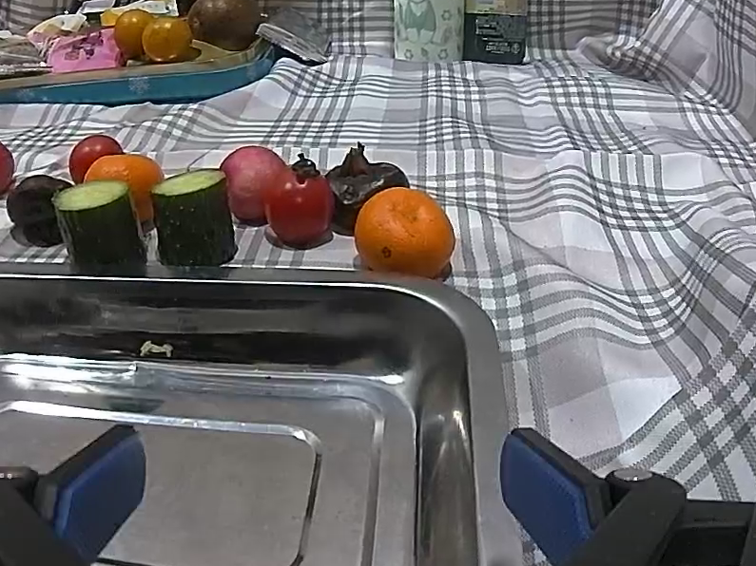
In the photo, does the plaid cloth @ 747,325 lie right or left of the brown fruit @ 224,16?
Right.
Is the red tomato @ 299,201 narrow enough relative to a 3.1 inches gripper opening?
Yes.
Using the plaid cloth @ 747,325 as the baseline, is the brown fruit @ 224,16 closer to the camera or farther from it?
Farther.
